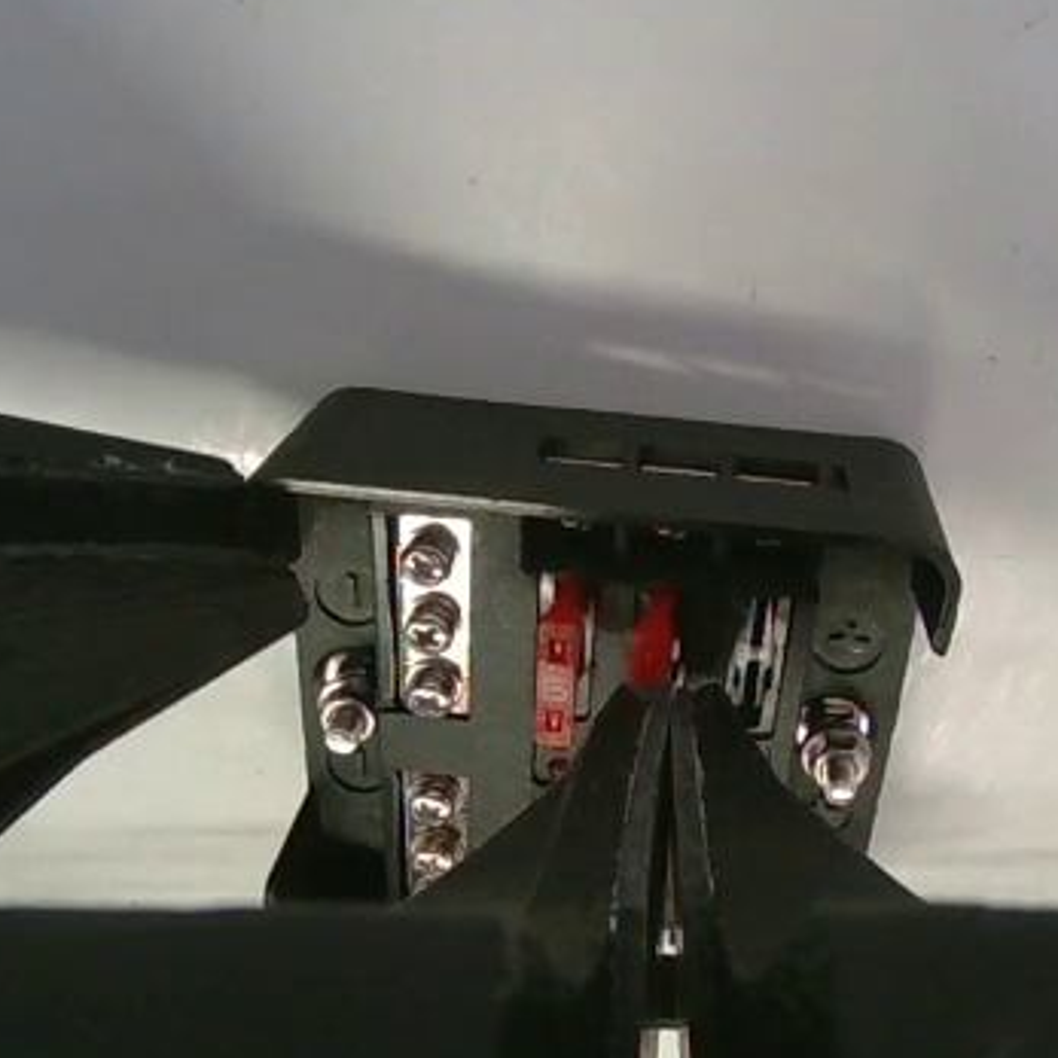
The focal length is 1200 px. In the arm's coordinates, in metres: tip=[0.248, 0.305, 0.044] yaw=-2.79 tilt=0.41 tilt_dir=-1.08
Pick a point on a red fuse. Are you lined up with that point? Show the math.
Red fuse: pixel (565, 629)
Going straight down, the gripper lands at: (653, 665)
Error right in the picture ≈ -0.010 m
Error up in the picture ≈ 0.007 m
Picture right, in the arm's axes = (cos(yaw), sin(yaw)) = (cos(-2.79), sin(-2.79)) = (-0.939, -0.344)
Picture up, in the arm's axes = (-sin(yaw), cos(yaw)) = (0.344, -0.939)
Move = error right × picture right + error up × picture up = -0.010 × (-0.939, -0.344) + 0.007 × (0.344, -0.939) = (0.012, -0.003) m
Goal = tip + move = (0.248, 0.305) + (0.012, -0.003) = (0.260, 0.302) m
Length of the move = √(0.012² + (-0.003)²) = 0.012 m
Lined up (within 0.02 m)? 0.012 < 0.02, so yes
